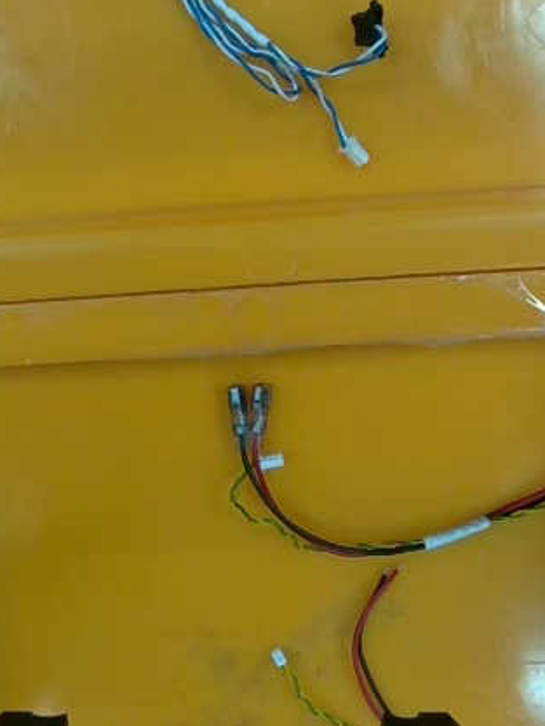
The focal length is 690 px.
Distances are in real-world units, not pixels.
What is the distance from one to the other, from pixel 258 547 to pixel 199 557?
0.072 feet

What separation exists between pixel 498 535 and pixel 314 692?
0.092 m

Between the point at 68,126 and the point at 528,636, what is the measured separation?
0.242 metres

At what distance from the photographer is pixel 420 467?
242 mm

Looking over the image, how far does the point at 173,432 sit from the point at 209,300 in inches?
3.31

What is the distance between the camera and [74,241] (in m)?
0.162

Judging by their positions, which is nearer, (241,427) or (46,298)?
(46,298)

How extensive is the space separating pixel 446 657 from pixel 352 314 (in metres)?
0.161

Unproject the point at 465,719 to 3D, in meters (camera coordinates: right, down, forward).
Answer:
(0.075, 0.140, 0.265)

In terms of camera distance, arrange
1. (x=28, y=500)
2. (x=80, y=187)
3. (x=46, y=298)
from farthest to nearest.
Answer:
1. (x=28, y=500)
2. (x=80, y=187)
3. (x=46, y=298)

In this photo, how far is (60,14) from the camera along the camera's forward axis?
20.8cm

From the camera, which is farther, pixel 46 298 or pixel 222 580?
pixel 222 580

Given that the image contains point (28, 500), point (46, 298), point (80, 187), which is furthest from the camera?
point (28, 500)

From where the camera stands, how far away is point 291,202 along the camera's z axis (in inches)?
8.73

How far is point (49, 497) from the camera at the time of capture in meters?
0.239

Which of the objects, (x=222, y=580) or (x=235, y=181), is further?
(x=222, y=580)

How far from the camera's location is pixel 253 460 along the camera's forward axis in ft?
0.771

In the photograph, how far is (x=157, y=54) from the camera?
0.211m

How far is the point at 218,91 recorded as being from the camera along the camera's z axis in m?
0.214

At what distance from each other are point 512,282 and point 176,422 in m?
0.119

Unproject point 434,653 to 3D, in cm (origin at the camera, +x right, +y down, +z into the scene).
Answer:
(6.1, 11.0, 25.8)

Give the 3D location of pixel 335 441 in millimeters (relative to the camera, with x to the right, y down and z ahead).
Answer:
(21, 27, 239)

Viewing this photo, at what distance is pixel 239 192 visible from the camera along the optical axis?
221 mm
